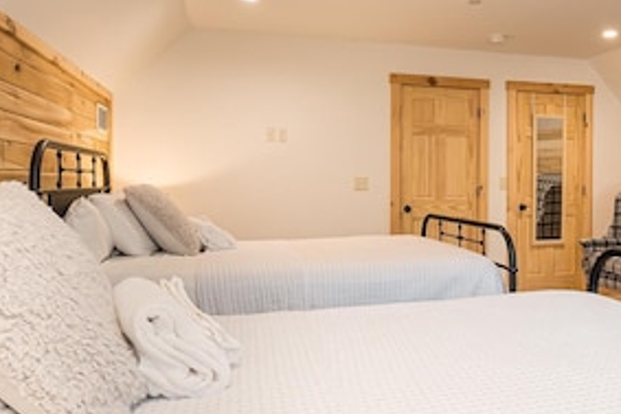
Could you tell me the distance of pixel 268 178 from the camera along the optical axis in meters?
4.99

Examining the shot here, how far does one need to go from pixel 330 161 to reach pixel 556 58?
7.56 ft

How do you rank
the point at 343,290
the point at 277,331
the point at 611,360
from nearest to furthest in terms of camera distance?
the point at 611,360
the point at 277,331
the point at 343,290

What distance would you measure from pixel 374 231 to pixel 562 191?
1.85m

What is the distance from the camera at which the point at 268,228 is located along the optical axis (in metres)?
5.01

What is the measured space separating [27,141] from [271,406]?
2379 mm

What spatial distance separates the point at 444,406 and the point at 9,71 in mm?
2469

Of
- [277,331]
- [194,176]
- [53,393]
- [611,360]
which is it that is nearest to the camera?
[53,393]

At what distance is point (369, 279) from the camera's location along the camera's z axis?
8.89 feet

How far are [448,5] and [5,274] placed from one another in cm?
341

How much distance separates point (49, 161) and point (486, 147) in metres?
3.29

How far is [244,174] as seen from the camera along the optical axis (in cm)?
496

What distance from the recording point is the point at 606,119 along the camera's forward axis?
534 centimetres

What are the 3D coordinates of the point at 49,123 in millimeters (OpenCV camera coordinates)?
(-1220, -426, 3408)

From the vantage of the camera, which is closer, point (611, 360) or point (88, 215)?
point (611, 360)

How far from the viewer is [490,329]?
1.56m

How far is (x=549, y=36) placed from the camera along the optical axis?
4.44 meters

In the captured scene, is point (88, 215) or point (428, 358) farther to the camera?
point (88, 215)

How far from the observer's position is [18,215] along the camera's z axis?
4.05 ft

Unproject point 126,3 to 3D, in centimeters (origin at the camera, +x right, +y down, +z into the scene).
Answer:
(-90, -107, 345)

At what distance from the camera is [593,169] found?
5318 mm

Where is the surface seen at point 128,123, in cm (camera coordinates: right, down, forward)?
(-124, -63, 489)

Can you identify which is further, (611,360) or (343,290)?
(343,290)
